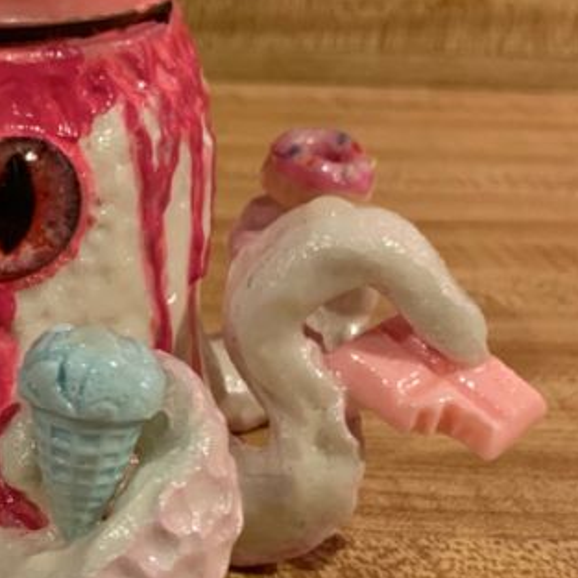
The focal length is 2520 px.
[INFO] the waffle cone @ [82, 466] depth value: 330 millimetres
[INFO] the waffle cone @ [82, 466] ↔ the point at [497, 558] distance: 90 millimetres
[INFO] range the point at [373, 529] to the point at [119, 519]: 79 millimetres
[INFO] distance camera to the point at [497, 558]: 387 millimetres
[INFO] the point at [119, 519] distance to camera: 329 millimetres
